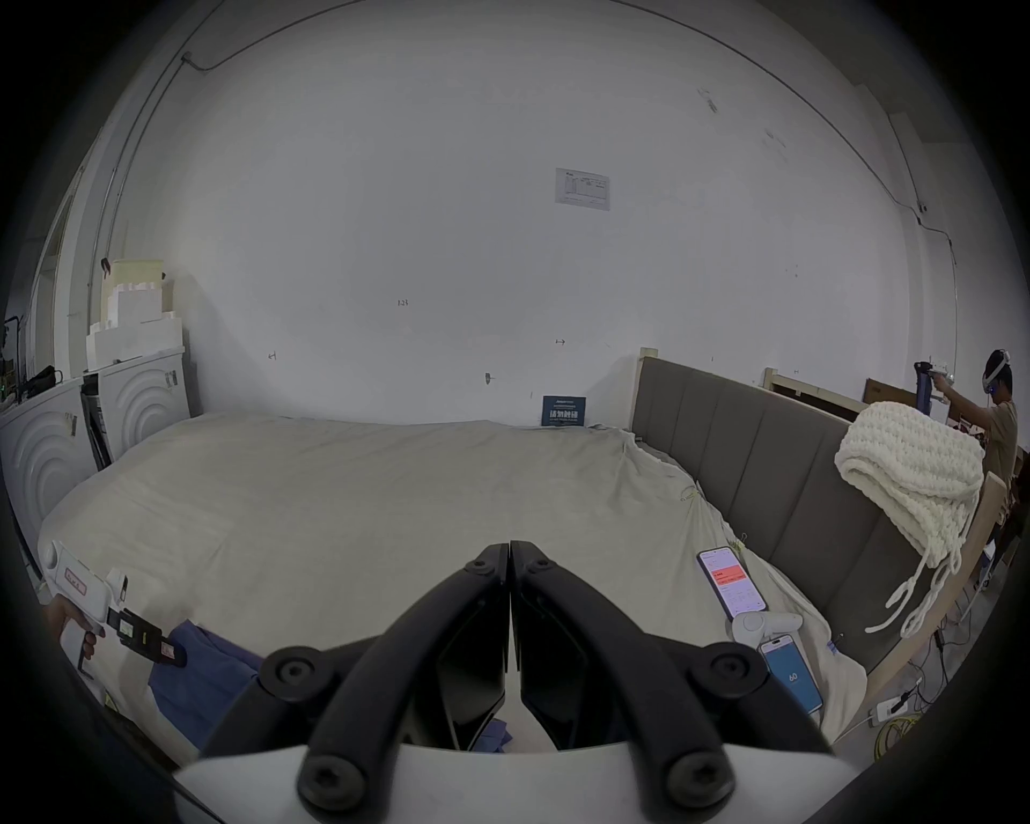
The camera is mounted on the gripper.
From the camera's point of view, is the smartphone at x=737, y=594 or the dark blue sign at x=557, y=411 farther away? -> dark blue sign
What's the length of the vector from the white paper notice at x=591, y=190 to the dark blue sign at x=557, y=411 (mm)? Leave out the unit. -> 927
